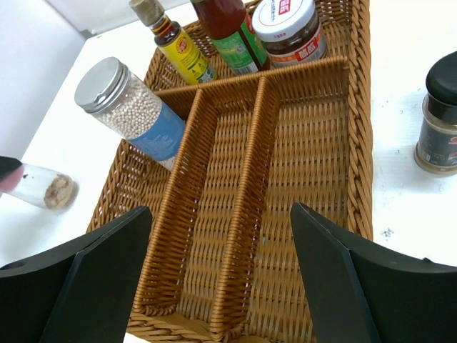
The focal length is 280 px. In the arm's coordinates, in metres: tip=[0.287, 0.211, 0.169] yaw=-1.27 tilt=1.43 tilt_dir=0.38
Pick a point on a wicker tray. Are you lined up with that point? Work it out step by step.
Wicker tray: pixel (275, 138)
Where the gripper would land, going straight down: (295, 263)
Gap right in the picture ≈ -0.004 m
Gap up in the picture ≈ 0.138 m
Picture right, in the arm's axes = (cos(yaw), sin(yaw)) = (cos(-1.27), sin(-1.27)) = (0.296, -0.955)
Picture up, in the arm's axes = (-sin(yaw), cos(yaw)) = (0.955, 0.296)
Move = gap right × picture right + gap up × picture up = -0.004 × (0.296, -0.955) + 0.138 × (0.955, 0.296) = (0.131, 0.045) m
New position = tip + move = (0.287, 0.211) + (0.131, 0.045) = (0.418, 0.256) m
Length of the move = √(0.131² + 0.045²) = 0.139 m
Lined up (within 0.02 m)? 0.139 ≥ 0.02, so no
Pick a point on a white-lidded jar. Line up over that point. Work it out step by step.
White-lidded jar: pixel (288, 26)
Where the gripper would land, going straight down: (295, 263)
Gap right in the picture ≈ 0.047 m (as if seen from straight overhead; perspective puts the point's pixel left of the landing spot)
Gap up in the picture ≈ 0.185 m
Picture right, in the arm's axes = (cos(yaw), sin(yaw)) = (cos(-1.27), sin(-1.27)) = (0.296, -0.955)
Picture up, in the arm's axes = (-sin(yaw), cos(yaw)) = (0.955, 0.296)
Move = gap right × picture right + gap up × picture up = 0.047 × (0.296, -0.955) + 0.185 × (0.955, 0.296) = (0.191, 0.010) m
New position = tip + move = (0.287, 0.211) + (0.191, 0.010) = (0.478, 0.221) m
Length of the move = √(0.191² + 0.010²) = 0.191 m
Lined up already (within 0.02 m)? 0.191 ≥ 0.02, so no
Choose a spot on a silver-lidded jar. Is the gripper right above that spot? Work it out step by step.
Silver-lidded jar: pixel (110, 93)
Where the gripper would land, going straight down: (295, 263)
Gap right in the picture ≈ -0.107 m
Gap up in the picture ≈ 0.128 m
Picture right, in the arm's axes = (cos(yaw), sin(yaw)) = (cos(-1.27), sin(-1.27)) = (0.296, -0.955)
Picture up, in the arm's axes = (-sin(yaw), cos(yaw)) = (0.955, 0.296)
Move = gap right × picture right + gap up × picture up = -0.107 × (0.296, -0.955) + 0.128 × (0.955, 0.296) = (0.091, 0.140) m
New position = tip + move = (0.287, 0.211) + (0.091, 0.140) = (0.378, 0.351) m
Length of the move = √(0.091² + 0.140²) = 0.167 m
Lined up (within 0.02 m)? 0.167 ≥ 0.02, so no
